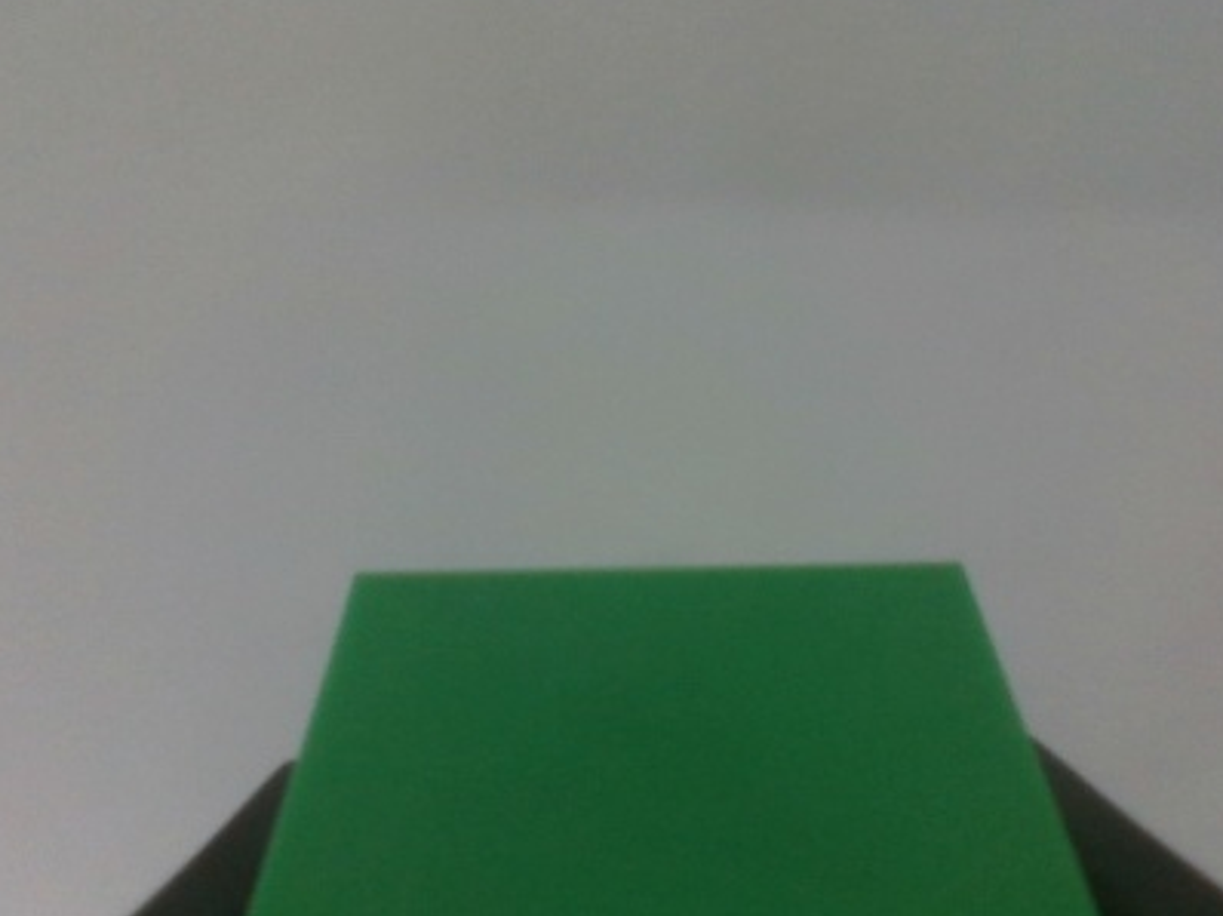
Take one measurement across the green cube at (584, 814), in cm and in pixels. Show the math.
True size ≈ 5.5 cm
Edges: (281, 814), (1058, 814)
Apparent size = 1058 - 281 = 777 px
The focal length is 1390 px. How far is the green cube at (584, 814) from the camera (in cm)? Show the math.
Depth = focal length · true size / apparent size = 1390 · 5.5 / 777 = 9.8 cm
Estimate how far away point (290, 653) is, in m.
0.200
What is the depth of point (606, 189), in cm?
18.0
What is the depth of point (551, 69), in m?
0.174
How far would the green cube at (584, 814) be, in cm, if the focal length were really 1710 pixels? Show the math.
Depth = focal length · true size / apparent size = 1710 · 5.5 / 777 = 12.1 cm
